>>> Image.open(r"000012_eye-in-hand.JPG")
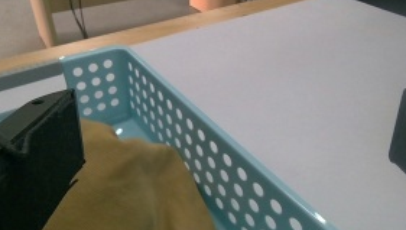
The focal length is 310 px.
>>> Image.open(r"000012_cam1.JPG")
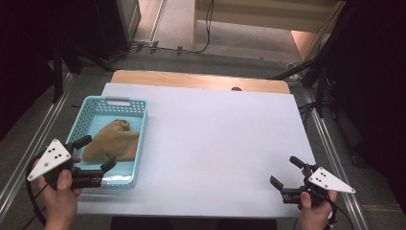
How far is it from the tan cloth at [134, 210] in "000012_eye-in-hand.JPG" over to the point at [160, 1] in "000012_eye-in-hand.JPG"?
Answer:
Approx. 255.5 cm
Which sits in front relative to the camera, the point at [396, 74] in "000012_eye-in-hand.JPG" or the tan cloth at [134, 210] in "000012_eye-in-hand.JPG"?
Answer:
The tan cloth at [134, 210] in "000012_eye-in-hand.JPG"
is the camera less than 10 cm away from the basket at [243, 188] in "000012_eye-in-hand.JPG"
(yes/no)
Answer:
No
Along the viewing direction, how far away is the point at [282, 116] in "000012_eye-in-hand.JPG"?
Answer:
Approx. 36.9 cm
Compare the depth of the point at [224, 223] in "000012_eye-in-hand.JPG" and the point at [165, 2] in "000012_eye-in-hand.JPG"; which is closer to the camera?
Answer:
The point at [224, 223] in "000012_eye-in-hand.JPG"
